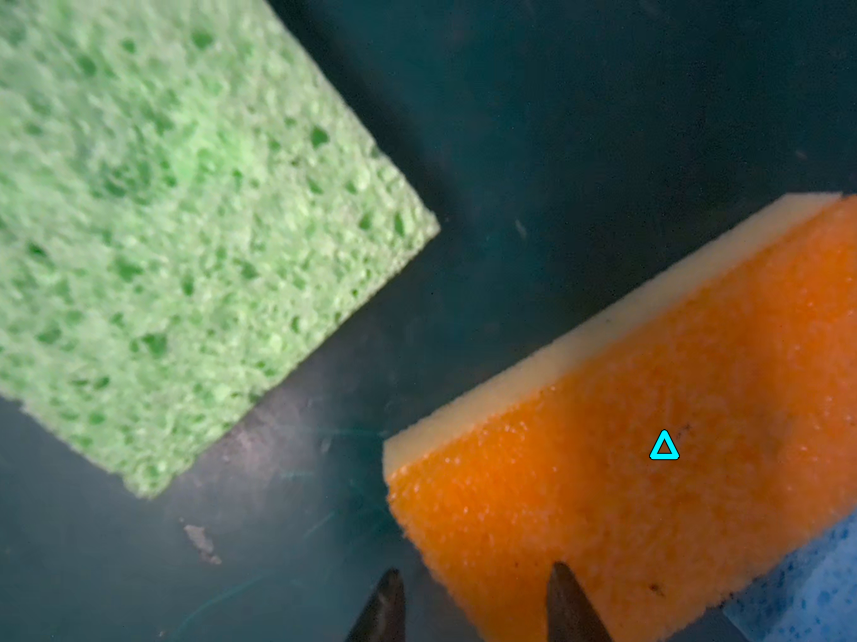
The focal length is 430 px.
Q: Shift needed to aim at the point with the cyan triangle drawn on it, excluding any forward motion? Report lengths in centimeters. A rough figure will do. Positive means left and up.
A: (-4, 3)
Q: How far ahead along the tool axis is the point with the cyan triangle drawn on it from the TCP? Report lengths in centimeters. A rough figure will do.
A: 1
